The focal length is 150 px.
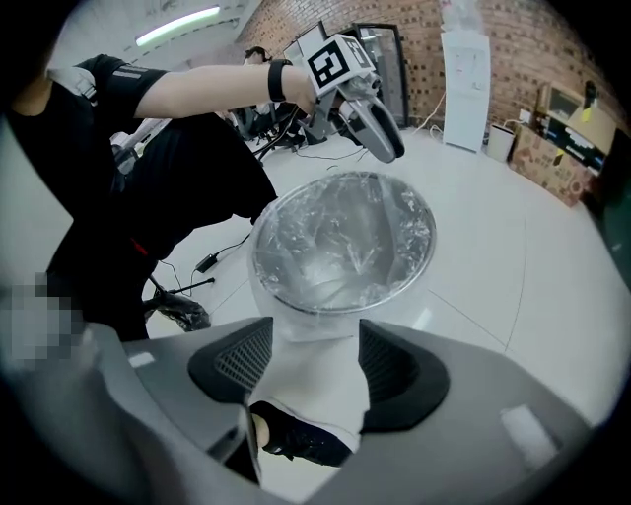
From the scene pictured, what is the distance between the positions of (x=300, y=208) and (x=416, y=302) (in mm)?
382

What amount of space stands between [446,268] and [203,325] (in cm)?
86.3

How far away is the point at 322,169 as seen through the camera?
95.8 cm

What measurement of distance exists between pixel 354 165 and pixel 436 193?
0.53 meters

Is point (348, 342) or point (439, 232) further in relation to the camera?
point (439, 232)

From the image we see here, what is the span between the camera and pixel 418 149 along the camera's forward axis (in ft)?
2.70

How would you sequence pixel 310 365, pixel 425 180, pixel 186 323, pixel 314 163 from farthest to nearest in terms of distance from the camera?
pixel 314 163
pixel 425 180
pixel 186 323
pixel 310 365

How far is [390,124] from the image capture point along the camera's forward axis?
183mm

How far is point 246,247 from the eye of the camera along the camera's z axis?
0.70 meters

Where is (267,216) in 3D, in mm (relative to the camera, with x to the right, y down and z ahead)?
(-82, -51, 239)

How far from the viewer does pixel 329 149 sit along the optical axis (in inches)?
46.75

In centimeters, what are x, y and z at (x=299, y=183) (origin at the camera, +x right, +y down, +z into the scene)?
(-11.3, -41.1, 91.6)

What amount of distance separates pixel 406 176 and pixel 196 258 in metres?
1.32

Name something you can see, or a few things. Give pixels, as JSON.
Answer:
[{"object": "lined basket", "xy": [340, 242]}]

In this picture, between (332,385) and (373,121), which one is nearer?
(373,121)

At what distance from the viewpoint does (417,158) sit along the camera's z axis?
29.73 inches

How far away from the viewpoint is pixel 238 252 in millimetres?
699

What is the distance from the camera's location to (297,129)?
145.4 cm
